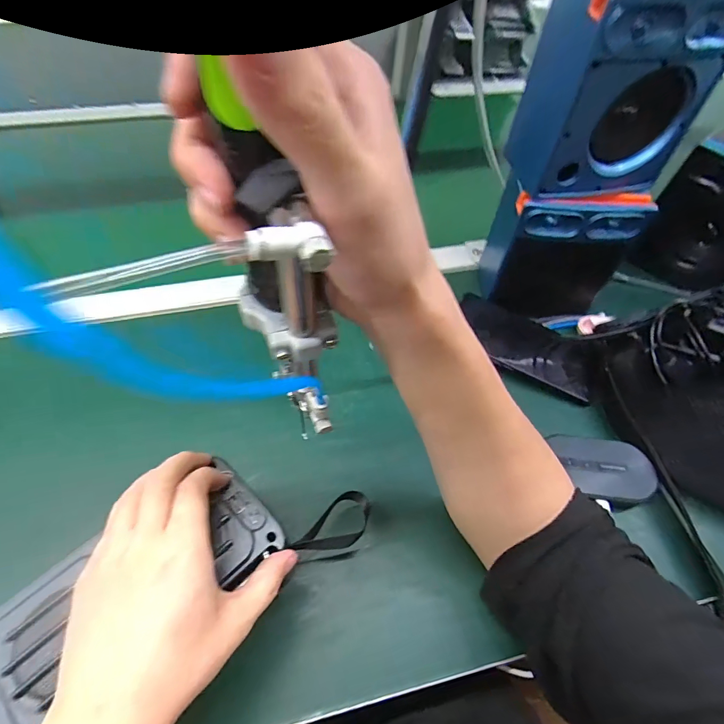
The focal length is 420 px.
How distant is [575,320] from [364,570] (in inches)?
13.86

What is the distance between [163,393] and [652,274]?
80.6cm

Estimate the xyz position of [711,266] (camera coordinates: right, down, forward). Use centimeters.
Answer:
(40.1, -10.6, 50.7)

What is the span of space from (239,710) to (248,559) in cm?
12.8

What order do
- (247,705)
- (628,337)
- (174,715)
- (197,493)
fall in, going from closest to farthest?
(174,715), (197,493), (247,705), (628,337)

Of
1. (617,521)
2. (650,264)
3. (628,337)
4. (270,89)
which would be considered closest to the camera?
(270,89)

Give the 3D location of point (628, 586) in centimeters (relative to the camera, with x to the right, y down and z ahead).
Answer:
(15.3, 13.1, 23.8)

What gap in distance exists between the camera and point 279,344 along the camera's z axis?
0.185m

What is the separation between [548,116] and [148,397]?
2.464ft

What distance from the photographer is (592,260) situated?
488 millimetres

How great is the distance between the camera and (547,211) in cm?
39.6

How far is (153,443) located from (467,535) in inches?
27.40

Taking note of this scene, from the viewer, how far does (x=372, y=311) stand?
170 millimetres

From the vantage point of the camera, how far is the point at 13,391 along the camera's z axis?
0.656 meters

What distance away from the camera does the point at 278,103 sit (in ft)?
0.328

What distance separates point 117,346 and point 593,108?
76.8cm

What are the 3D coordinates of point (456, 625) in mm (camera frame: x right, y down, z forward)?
(70, 198, 303)

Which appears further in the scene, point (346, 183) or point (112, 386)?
point (112, 386)

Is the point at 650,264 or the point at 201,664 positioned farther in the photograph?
the point at 650,264

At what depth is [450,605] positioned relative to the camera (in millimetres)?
309

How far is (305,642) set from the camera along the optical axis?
1.015 feet

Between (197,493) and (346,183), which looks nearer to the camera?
(346,183)

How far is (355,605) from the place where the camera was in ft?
1.055
